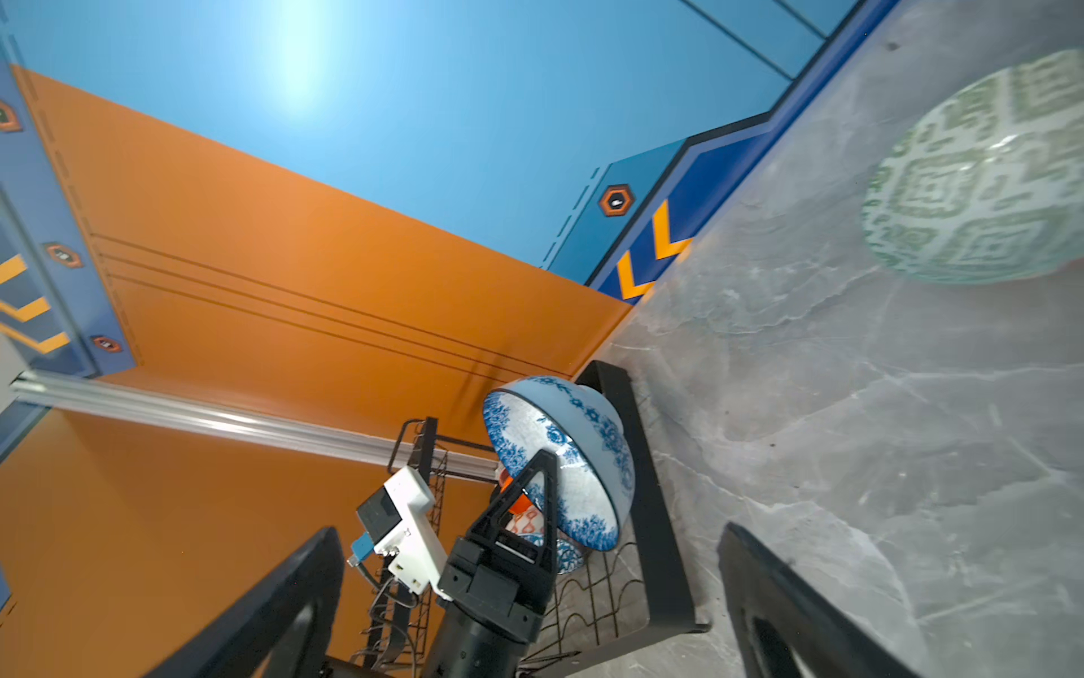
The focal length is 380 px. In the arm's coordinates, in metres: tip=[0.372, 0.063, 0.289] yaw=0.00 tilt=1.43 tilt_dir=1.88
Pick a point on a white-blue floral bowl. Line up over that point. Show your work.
White-blue floral bowl: at (543, 413)
Spot straight below the gripper: (1058, 622)
Error right in the picture ≈ -0.064 m
Error up in the picture ≈ 0.083 m
Picture right, in the arm's axes = (cos(yaw), sin(yaw)) = (cos(0.00), sin(0.00)) = (1.000, 0.000)
Picture up, in the arm's axes = (-sin(yaw), cos(yaw)) = (0.000, 1.000)
Move = error right × picture right + error up × picture up = -0.064 × (1.000, 0.000) + 0.083 × (0.000, 1.000) = (-0.064, 0.083) m
New position = tip + move = (0.372, 0.063) + (-0.064, 0.083) = (0.308, 0.146) m
Length of the move = √((-0.064)² + 0.083²) = 0.105 m
Lined up before moving (within 0.02 m)? 0.105 ≥ 0.02, so no
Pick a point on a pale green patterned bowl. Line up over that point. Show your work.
Pale green patterned bowl: at (973, 208)
Spot straight below the gripper: (1058, 622)
Error right in the picture ≈ 0.102 m (as if seen from straight overhead; perspective puts the point's pixel left of the landing spot)
Error up in the picture ≈ 0.189 m
Picture right, in the arm's axes = (cos(yaw), sin(yaw)) = (cos(0.00), sin(0.00)) = (1.000, 0.000)
Picture up, in the arm's axes = (-sin(yaw), cos(yaw)) = (0.000, 1.000)
Move = error right × picture right + error up × picture up = 0.102 × (1.000, 0.000) + 0.189 × (0.000, 1.000) = (0.102, 0.189) m
New position = tip + move = (0.372, 0.063) + (0.102, 0.189) = (0.474, 0.252) m
Length of the move = √(0.102² + 0.189²) = 0.215 m
Lined up before moving (within 0.02 m)? 0.215 ≥ 0.02, so no
